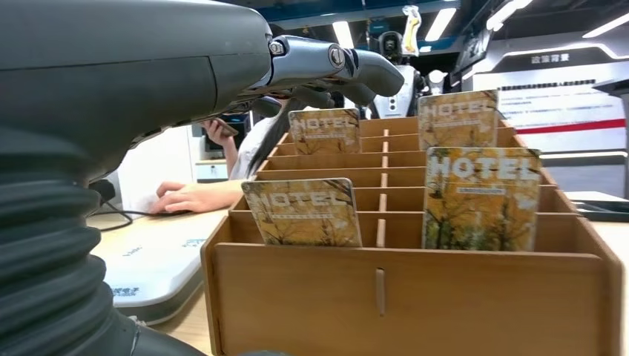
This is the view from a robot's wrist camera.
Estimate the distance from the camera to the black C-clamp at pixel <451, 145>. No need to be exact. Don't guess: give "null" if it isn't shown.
null
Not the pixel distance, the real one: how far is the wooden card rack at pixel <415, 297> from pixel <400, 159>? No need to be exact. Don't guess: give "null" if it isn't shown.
4 inches
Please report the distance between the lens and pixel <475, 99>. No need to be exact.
9 inches
